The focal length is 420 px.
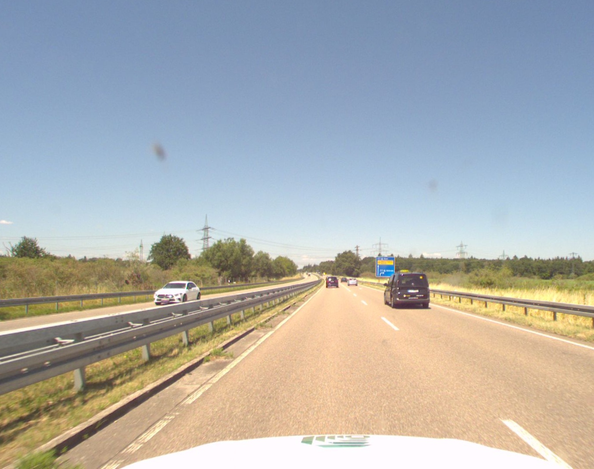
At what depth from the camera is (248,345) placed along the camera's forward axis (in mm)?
9469

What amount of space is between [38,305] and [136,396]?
20359 millimetres

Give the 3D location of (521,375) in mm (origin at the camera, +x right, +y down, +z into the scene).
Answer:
(3420, 2098, 5986)

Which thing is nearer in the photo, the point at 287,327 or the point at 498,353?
the point at 498,353

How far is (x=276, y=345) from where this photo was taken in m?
9.45

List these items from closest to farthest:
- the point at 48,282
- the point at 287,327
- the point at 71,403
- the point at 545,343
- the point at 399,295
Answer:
the point at 71,403 → the point at 545,343 → the point at 287,327 → the point at 399,295 → the point at 48,282

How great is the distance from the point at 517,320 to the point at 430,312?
4060mm

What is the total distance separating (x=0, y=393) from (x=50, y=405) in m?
0.88

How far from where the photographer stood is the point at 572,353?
7.64m

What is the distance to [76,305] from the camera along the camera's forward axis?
2228cm

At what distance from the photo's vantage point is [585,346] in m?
8.26

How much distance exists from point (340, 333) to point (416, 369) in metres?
4.58

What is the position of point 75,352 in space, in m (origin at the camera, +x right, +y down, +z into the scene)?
(-2.66, 1.42, 5.23)

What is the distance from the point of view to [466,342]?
9.13 meters

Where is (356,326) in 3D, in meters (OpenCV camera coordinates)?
(1.85, 2.76, 12.49)

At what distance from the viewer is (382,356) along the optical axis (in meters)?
7.74

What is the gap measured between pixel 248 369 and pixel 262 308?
12.0 metres

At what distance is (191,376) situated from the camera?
6.67 metres

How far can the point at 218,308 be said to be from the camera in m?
11.2

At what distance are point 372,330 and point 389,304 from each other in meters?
11.1

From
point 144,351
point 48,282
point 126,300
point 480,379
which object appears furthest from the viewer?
point 48,282

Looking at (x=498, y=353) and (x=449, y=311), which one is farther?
(x=449, y=311)

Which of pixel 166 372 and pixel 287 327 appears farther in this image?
pixel 287 327
